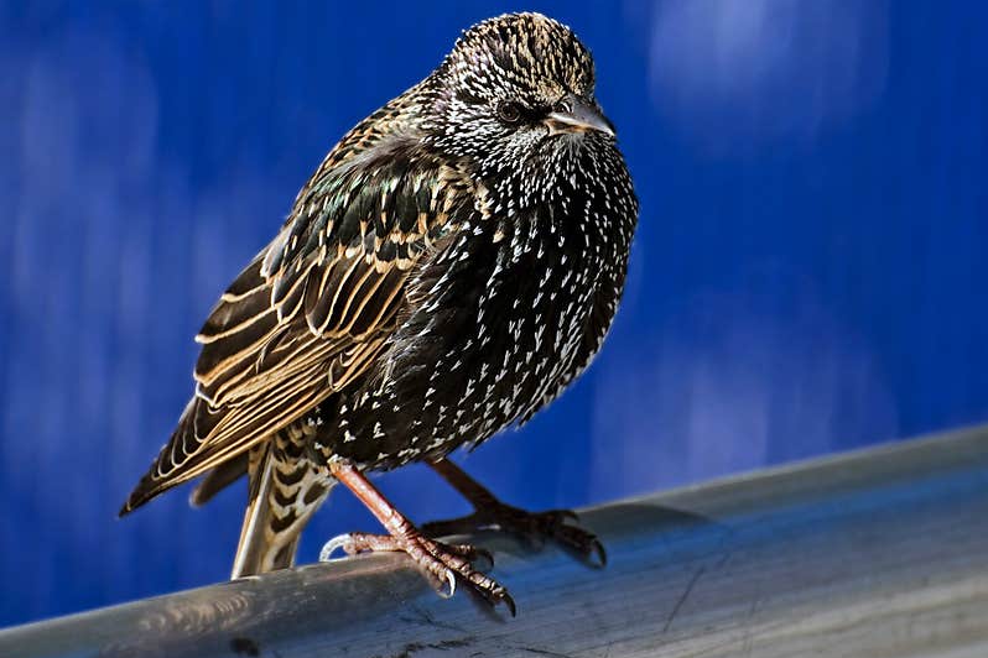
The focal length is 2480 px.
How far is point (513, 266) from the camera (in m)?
0.598
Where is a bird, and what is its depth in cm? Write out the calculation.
Location: (417, 309)
Endpoints: (239, 576), (586, 47)
Apparent span = √((586 − 239)² + (576 − 47)²) = 633 px
Real span ≈ 15.5 cm
Depth = focal length × real span / apparent span = 2480 × 15.5 / 633 = 60.7 cm
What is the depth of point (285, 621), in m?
0.418
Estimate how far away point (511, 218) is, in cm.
59.8
